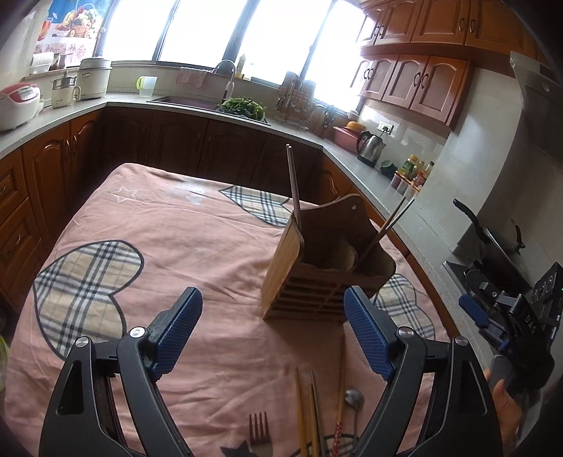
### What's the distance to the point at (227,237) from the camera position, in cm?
38.5 cm

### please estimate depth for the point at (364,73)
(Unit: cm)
125.9 cm

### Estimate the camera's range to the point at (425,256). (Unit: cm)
51.9 cm

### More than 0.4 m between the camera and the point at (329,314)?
nope

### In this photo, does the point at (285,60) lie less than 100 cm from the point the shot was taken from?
nope

